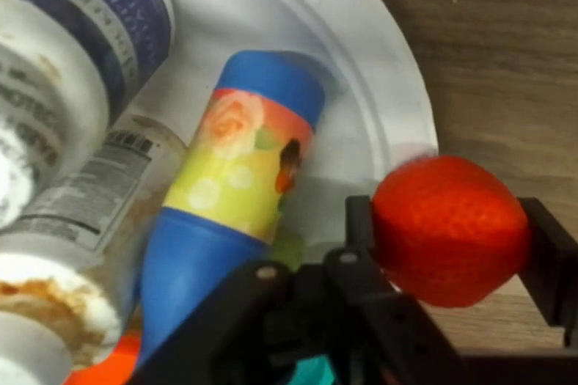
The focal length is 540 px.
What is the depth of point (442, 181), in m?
0.155
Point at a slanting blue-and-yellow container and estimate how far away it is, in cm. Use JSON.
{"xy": [242, 162], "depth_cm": 14.4}
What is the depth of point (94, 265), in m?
0.132
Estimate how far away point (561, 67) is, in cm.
17.6
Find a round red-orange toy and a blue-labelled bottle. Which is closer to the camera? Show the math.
Round red-orange toy: at (450, 249), depth ≈ 14.9 cm
Blue-labelled bottle: at (86, 15), depth ≈ 12.1 cm
Comparison: 12.1 < 14.9
Answer: blue-labelled bottle
